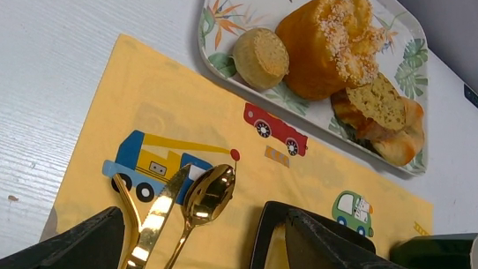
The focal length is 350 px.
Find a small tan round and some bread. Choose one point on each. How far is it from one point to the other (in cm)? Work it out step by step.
Small tan round: at (260, 55), depth ≈ 36.7 cm
Bread: at (329, 36), depth ≈ 36.4 cm
Gap across the image ≈ 7.5 cm
Depth gap = 36.7 - 36.4 = 0.3 cm
Distance = sqrt(gap across the image^2 + depth gap^2) = sqrt(7.5^2 + 0.3^2) = 7.5 cm
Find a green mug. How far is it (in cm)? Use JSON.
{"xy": [466, 259], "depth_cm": 40.6}
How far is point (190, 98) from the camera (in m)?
0.36
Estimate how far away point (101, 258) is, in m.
0.12
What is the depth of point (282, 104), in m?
0.43
